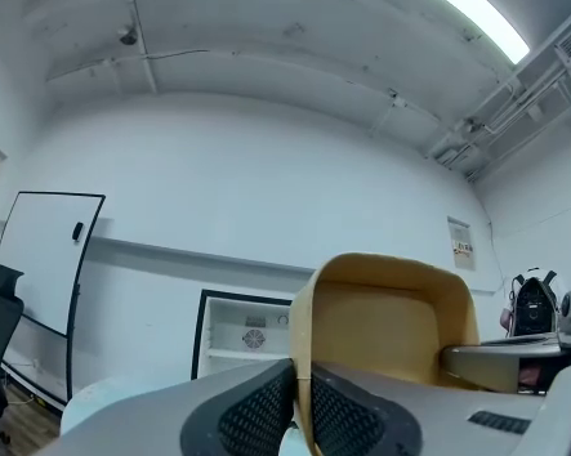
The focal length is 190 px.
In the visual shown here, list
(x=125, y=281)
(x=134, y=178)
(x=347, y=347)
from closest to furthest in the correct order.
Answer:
(x=347, y=347)
(x=125, y=281)
(x=134, y=178)

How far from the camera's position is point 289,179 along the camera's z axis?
146.0 centimetres

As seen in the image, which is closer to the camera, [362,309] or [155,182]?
[362,309]

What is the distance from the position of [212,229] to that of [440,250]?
1.890 m

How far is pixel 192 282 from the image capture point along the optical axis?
1.168 m

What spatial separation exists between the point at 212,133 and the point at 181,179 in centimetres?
50.7

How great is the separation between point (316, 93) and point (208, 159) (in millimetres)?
1183

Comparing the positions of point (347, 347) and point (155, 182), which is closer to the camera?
point (347, 347)

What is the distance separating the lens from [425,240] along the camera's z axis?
1.472m

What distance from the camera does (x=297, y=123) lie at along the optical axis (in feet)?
5.733

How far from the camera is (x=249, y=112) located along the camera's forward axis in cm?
171.3

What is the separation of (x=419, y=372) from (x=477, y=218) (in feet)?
9.226

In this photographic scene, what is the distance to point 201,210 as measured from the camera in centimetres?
125.3

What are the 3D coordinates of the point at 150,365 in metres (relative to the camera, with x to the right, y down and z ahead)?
(-0.876, 0.818, 0.907)

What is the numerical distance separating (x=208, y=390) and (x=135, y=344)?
56.80 inches

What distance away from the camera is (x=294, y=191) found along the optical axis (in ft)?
4.673

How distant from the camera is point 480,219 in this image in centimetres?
179.8

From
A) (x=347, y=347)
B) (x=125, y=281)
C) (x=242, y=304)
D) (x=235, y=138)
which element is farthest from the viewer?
(x=235, y=138)

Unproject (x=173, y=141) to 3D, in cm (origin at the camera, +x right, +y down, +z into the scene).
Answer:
(-91.0, -73.0, 146.4)

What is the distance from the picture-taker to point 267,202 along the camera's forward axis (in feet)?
4.430

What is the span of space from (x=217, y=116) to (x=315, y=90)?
3.016 ft

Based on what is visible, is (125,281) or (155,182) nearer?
(125,281)

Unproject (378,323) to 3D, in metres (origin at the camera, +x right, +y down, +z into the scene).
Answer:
(0.072, 0.074, 0.129)
